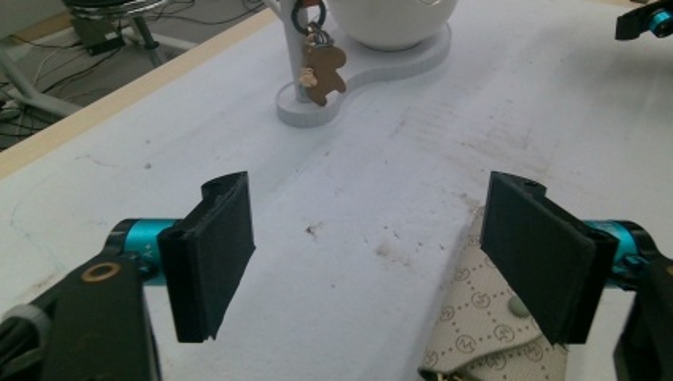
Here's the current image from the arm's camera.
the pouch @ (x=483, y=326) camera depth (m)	0.162
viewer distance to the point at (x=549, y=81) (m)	0.340
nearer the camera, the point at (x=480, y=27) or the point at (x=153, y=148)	point at (x=153, y=148)
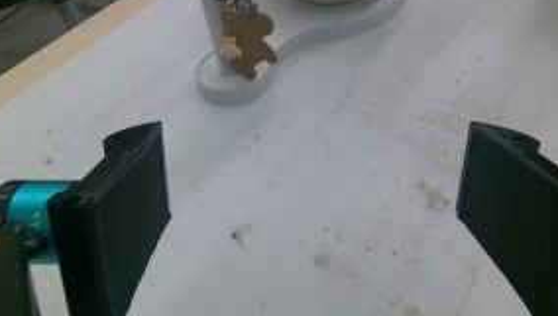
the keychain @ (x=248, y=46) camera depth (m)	0.290
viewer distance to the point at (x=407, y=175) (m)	0.259
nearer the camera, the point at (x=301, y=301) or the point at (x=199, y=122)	point at (x=301, y=301)
